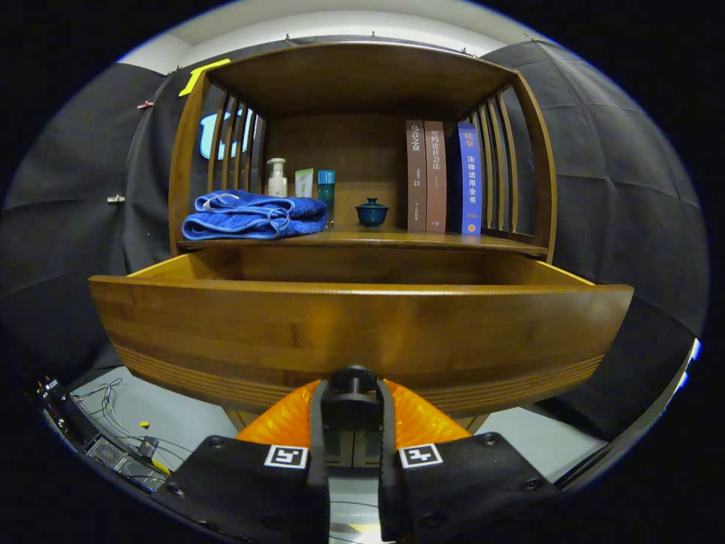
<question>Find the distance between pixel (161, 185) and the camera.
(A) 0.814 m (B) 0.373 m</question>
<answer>A</answer>
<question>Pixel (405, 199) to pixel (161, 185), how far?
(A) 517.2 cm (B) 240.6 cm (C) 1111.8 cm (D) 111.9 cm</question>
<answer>D</answer>
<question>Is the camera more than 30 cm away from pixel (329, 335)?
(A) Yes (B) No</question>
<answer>B</answer>
